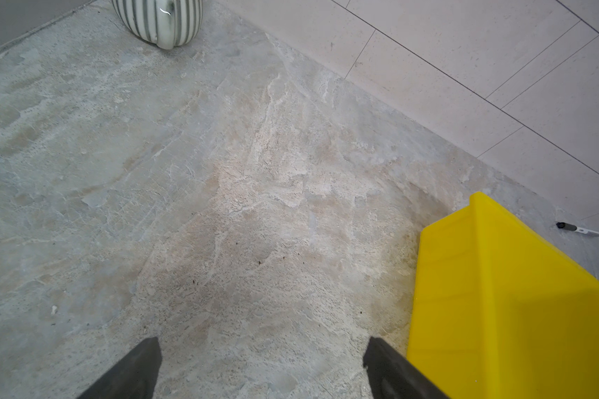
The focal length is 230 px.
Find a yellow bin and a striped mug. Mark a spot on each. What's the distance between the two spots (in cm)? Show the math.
Yellow bin: at (511, 327), depth: about 28.5 cm
Striped mug: at (161, 15), depth: about 24.3 cm
Offset across the image: about 51.8 cm
Depth offset = 28.5 - 24.3 = 4.2 cm
Total distance = sqrt(offset across the image^2 + depth offset^2) = sqrt(51.8^2 + 4.2^2) = 52.0 cm
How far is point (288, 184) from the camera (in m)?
0.261
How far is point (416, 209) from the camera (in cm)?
32.2
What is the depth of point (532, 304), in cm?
30.3
